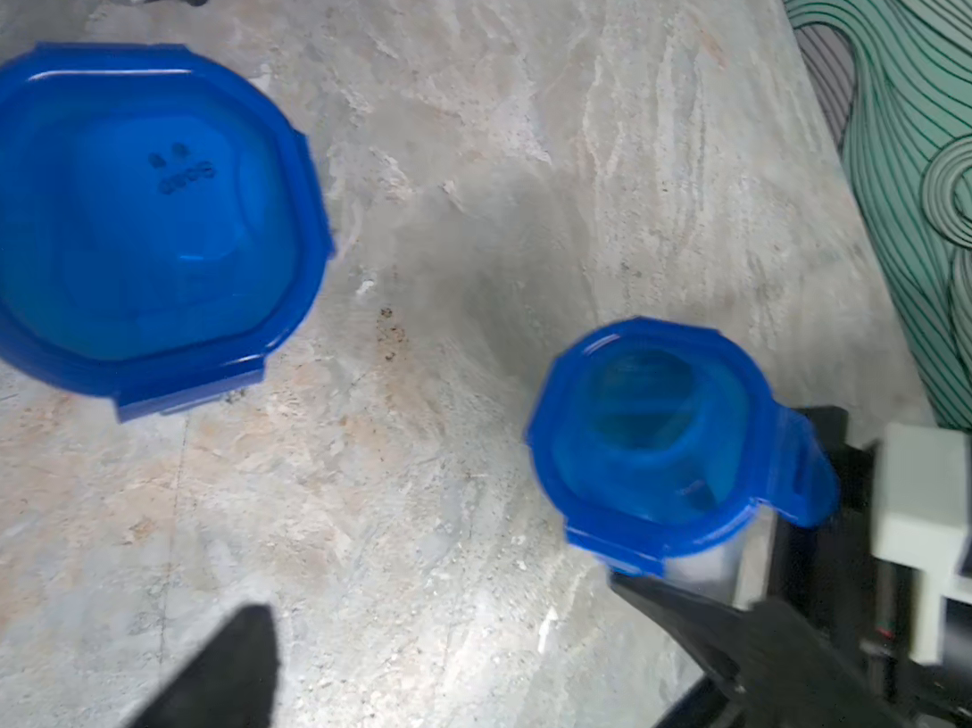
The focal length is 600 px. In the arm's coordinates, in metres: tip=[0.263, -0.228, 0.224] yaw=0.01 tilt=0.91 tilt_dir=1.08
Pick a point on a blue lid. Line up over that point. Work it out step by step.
Blue lid: pixel (123, 221)
Where the gripper would land: (259, 530)
Offset right in the picture: about -0.063 m
Offset up in the picture: about 0.076 m
Picture right, in the arm's axes = (cos(yaw), sin(yaw)) = (cos(0.01), sin(0.01)) = (1.000, 0.010)
Picture up, in the arm's axes = (-sin(yaw), cos(yaw)) = (-0.010, 1.000)
Move = offset right * picture right + offset up * picture up = -0.063 * (1.000, 0.010) + 0.076 * (-0.010, 1.000) = (-0.064, 0.075) m
Target = tip + move = (0.263, -0.228) + (-0.064, 0.075) = (0.199, -0.153) m
Length of the move = sqrt((-0.064)^2 + 0.075^2) = 0.099 m
Lined up already (within 0.02 m)? 0.099 >= 0.02, so no
